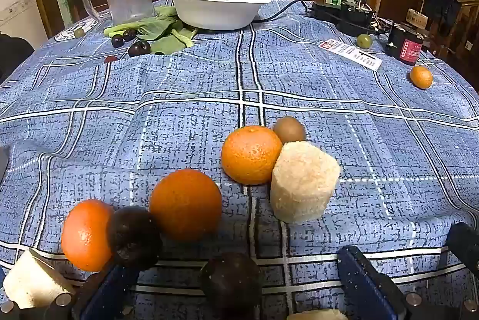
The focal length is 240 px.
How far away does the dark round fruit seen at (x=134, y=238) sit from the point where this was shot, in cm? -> Around 8.2 centimetres
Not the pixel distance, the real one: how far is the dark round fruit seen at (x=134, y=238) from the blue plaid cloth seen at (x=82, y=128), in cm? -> Around 13.8 centimetres
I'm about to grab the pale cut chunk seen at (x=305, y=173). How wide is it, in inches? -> Around 1.1 inches
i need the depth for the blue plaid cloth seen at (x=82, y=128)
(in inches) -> Around 6.5 inches
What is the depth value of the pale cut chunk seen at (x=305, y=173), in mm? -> Around 103 millimetres
